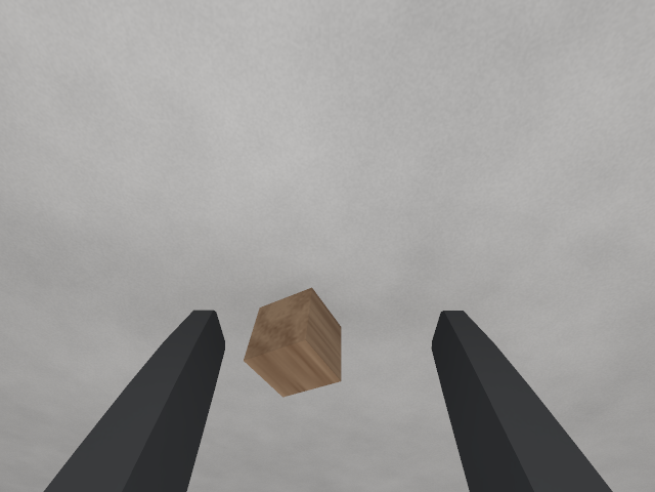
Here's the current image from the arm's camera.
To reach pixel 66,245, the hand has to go left.
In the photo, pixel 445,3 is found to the right of the gripper.
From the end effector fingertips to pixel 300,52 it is three inches.
